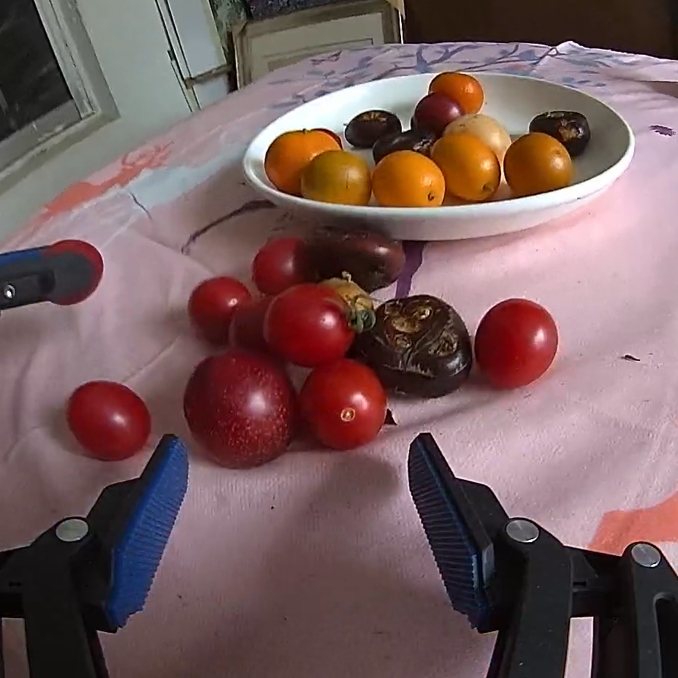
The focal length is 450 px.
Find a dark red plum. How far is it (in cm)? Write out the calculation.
Position in the image: (240, 408)
Edge pixels: (220, 352), (262, 464)
Size in the image = √((262 - 220)² + (464 - 352)²) = 120 px
Actual size ≈ 3.8 cm
Distance from the camera = focal length × actual size / size in the image = 450 × 3.8 / 120 = 14.2 cm
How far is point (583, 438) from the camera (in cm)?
12.0
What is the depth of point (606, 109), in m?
0.227
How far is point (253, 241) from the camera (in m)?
0.267
